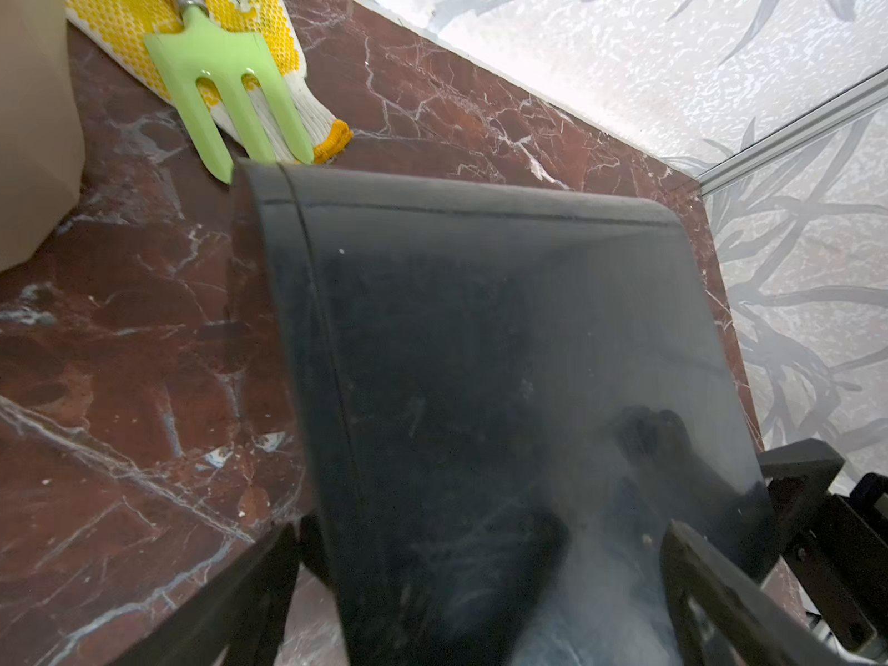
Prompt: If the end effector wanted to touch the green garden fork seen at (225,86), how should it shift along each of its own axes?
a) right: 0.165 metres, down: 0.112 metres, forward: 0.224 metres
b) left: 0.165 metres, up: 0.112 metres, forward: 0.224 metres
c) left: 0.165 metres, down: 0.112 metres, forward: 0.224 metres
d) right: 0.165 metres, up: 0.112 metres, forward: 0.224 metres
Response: b

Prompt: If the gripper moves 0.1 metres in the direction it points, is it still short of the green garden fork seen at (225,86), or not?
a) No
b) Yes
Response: b

